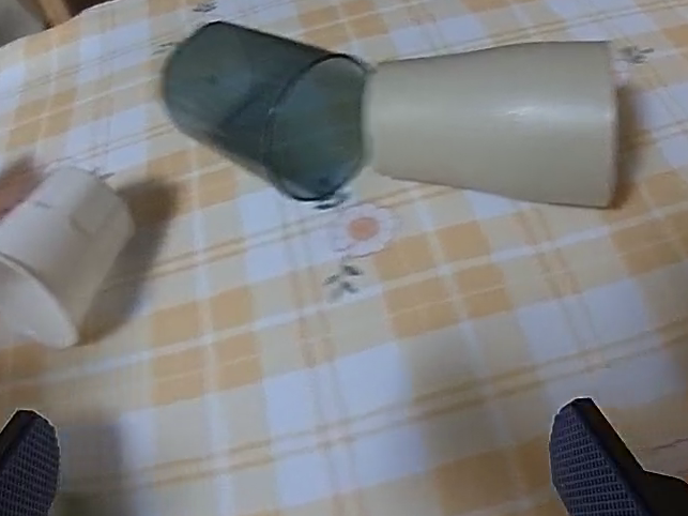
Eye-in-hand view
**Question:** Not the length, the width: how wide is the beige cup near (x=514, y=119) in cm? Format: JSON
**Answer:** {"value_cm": 6.1}

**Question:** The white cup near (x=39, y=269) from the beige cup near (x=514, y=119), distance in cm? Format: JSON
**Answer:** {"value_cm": 20.0}

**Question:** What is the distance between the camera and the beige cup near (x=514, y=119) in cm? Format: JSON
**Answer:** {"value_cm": 24.6}

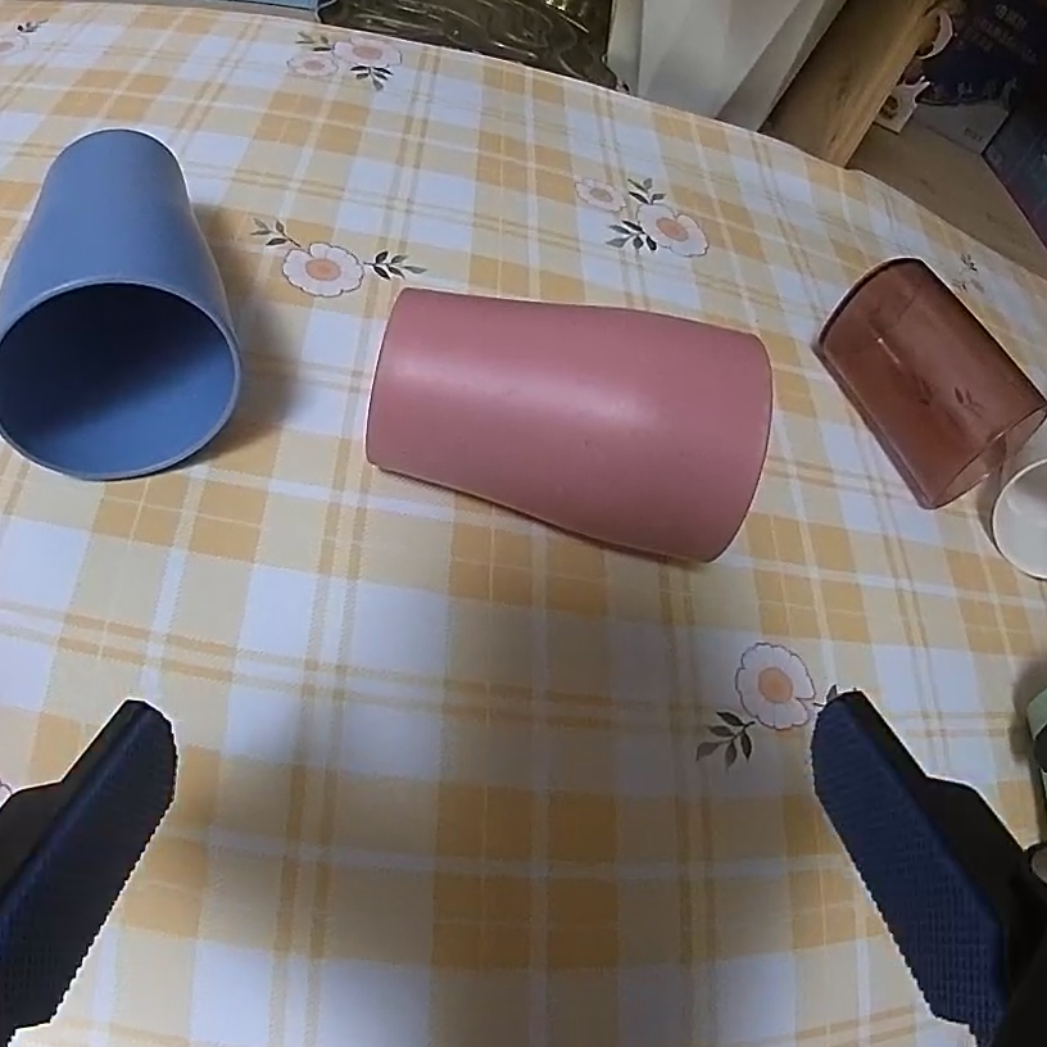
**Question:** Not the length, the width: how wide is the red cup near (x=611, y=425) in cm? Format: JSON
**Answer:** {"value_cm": 6.1}

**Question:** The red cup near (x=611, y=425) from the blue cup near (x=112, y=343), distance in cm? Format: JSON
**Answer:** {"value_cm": 15.6}

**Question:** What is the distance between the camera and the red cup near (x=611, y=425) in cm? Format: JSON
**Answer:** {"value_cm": 20.1}

